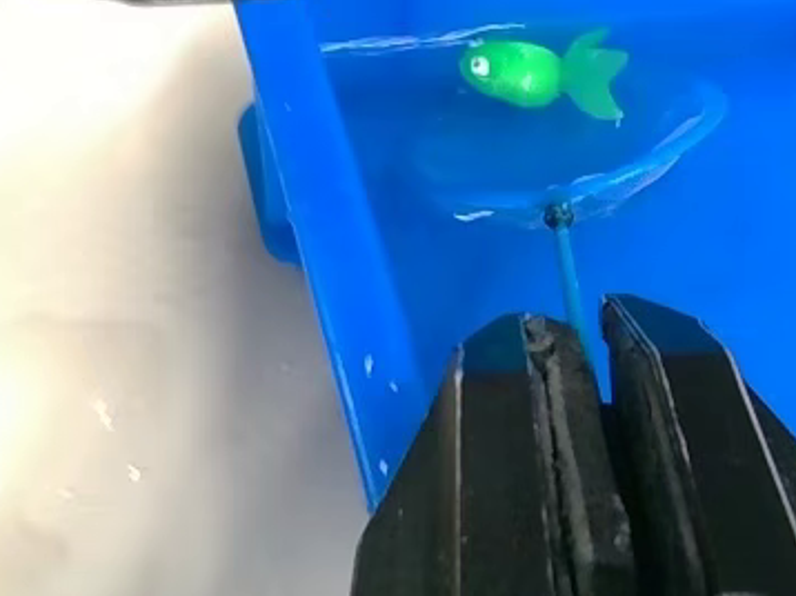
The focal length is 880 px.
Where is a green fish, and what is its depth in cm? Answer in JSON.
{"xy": [516, 72], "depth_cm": 19.7}
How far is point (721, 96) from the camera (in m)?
0.221
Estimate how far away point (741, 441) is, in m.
0.066
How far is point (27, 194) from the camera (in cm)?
19.1
